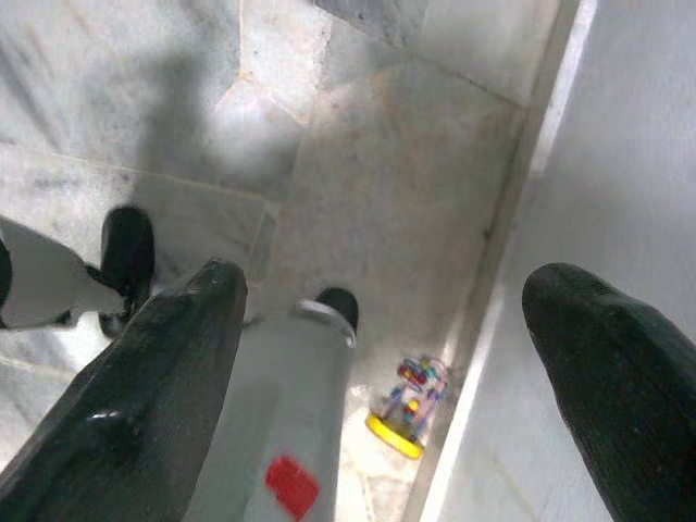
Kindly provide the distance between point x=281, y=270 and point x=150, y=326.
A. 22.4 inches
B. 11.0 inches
A
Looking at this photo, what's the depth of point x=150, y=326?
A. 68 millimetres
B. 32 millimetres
A
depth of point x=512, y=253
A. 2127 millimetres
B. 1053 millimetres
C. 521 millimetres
C
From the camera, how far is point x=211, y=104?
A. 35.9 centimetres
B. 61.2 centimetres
B
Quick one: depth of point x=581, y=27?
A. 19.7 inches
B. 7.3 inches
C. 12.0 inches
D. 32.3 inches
A
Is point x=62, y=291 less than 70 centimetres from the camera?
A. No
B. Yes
B
